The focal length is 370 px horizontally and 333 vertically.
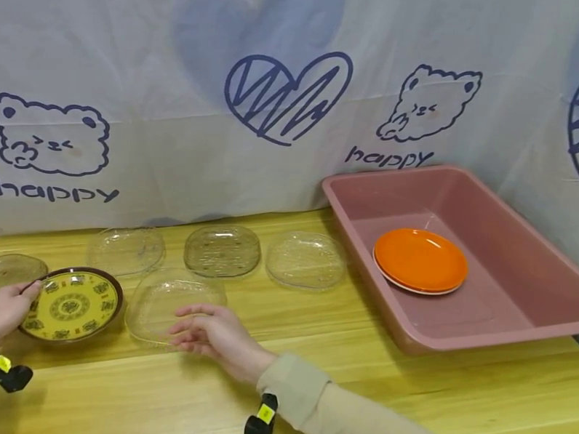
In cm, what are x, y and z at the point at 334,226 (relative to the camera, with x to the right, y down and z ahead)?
(8.9, 2.2, 77.5)

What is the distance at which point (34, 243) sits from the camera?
664 millimetres

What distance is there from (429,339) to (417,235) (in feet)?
0.808

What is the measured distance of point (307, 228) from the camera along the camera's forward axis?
2.491 ft

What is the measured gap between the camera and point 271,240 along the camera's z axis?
0.716m

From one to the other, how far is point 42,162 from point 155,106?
230mm

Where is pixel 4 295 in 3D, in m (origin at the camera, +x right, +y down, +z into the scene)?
(-0.392, 0.121, 0.454)

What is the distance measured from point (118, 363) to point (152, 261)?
213 mm

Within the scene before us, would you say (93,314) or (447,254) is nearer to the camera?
(93,314)

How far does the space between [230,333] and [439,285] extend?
0.407m

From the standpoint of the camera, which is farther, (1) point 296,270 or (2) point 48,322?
(1) point 296,270

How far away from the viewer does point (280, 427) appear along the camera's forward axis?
479 millimetres

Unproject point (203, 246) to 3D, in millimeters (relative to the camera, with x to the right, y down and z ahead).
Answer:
(-169, 64, 698)

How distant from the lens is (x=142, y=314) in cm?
57.0

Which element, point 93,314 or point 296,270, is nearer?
point 93,314

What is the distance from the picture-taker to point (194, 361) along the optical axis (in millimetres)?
526

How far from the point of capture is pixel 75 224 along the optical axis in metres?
0.671

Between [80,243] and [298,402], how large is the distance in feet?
1.753

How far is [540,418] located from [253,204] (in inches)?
21.53

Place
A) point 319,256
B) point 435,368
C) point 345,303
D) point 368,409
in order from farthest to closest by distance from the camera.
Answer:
point 319,256 → point 345,303 → point 435,368 → point 368,409

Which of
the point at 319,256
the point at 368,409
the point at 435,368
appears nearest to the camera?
the point at 368,409

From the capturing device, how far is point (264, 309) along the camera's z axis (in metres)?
0.609

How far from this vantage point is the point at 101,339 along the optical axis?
0.530 m
